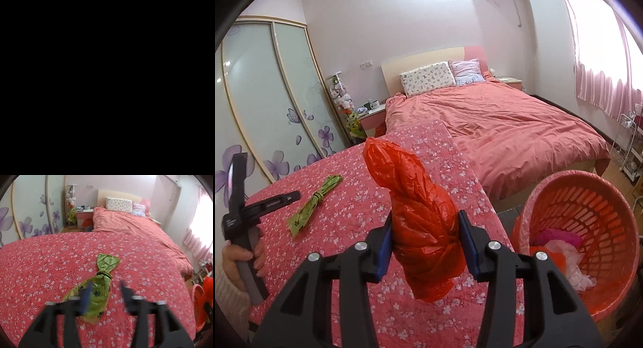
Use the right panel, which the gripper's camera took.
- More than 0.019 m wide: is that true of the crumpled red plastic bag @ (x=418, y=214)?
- Yes
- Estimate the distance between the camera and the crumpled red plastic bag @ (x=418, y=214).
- About 0.101 m.
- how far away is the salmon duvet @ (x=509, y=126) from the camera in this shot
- Looks like 0.873 m.
